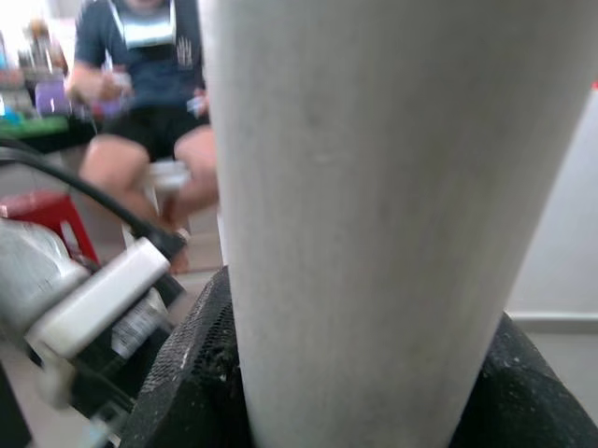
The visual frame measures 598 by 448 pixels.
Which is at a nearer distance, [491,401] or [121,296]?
[491,401]

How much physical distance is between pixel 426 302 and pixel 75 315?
12.1 centimetres

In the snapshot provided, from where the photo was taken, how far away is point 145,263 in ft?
0.401

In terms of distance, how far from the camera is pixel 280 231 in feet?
0.173

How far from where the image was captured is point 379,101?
41 millimetres

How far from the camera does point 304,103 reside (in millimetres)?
44

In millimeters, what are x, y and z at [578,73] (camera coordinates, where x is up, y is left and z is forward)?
(17, -32, 42)

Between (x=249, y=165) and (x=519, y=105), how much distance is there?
0.109 feet

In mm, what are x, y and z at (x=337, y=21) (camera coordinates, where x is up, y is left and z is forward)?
(22, -4, 39)

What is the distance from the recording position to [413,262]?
5.0cm

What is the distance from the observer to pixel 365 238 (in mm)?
49

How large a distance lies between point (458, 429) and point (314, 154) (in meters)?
0.053

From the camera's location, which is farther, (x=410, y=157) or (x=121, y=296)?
(x=121, y=296)

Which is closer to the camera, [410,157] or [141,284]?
[410,157]

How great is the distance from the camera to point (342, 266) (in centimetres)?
5.2

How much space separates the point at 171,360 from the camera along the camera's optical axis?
2.43 inches

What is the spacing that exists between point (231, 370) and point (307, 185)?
33mm
